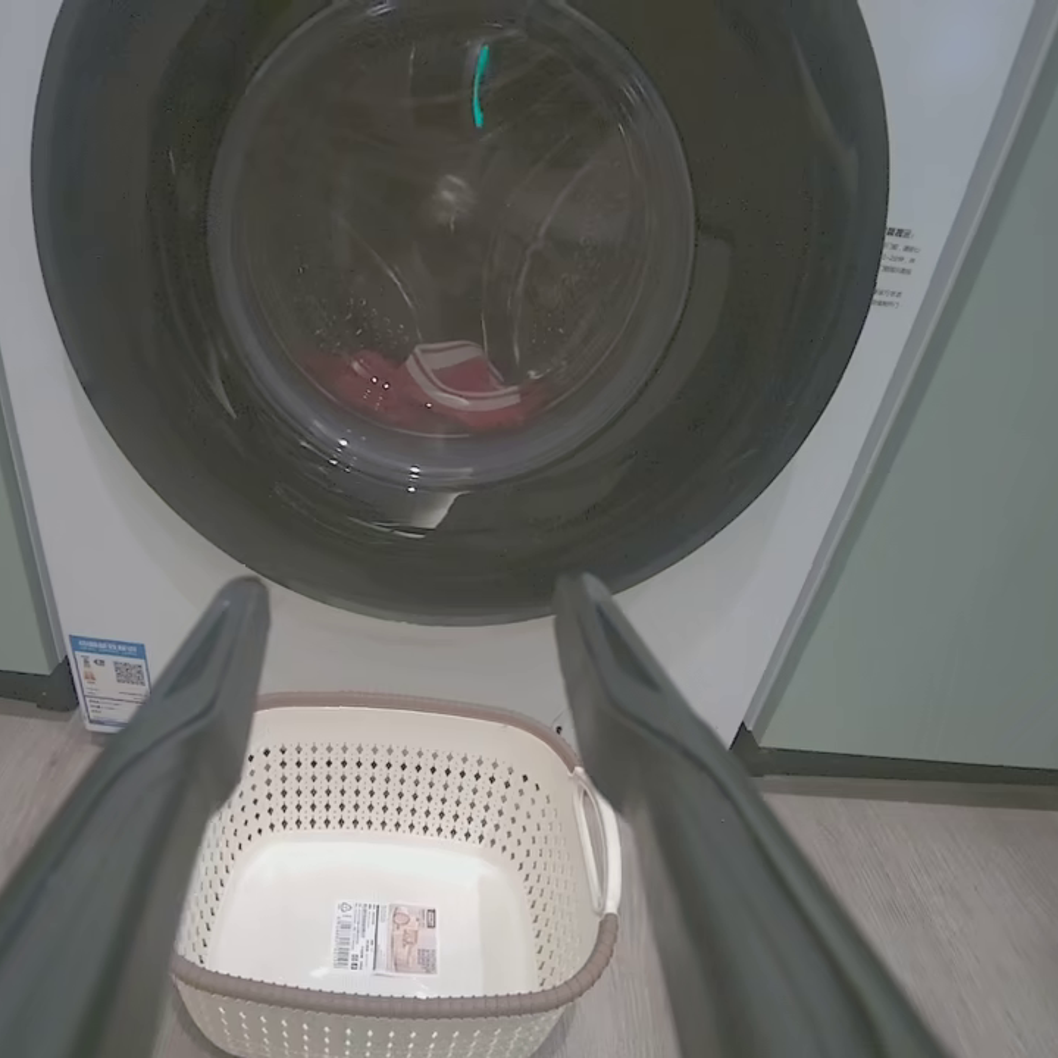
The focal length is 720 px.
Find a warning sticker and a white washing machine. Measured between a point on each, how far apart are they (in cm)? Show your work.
Warning sticker: at (384, 942), depth ≈ 59.2 cm
White washing machine: at (469, 299), depth ≈ 56.3 cm
Difference in the image plane ≈ 52.6 cm
Depth difference = 59.2 − 56.3 = 2.9 cm
Distance = √(difference in the image plane² + depth difference²) = √(52.6² + 2.9²) = 52.7 cm
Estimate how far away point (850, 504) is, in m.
0.556
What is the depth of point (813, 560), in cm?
57.4
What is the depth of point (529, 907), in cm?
61.5
